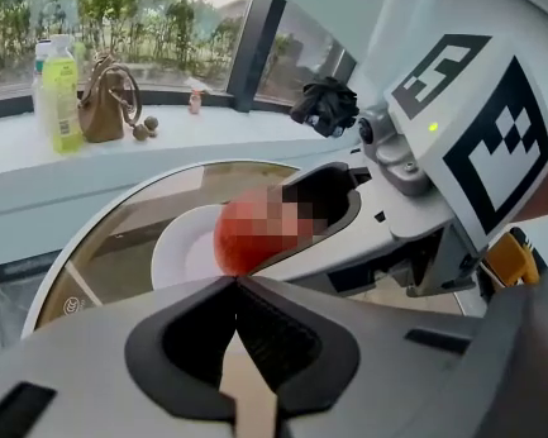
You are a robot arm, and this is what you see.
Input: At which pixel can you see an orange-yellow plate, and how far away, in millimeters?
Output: This image doesn't seem to have an orange-yellow plate in it.
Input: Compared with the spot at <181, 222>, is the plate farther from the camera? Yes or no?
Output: no
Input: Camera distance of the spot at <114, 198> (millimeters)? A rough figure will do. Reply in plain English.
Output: Around 383 millimetres.
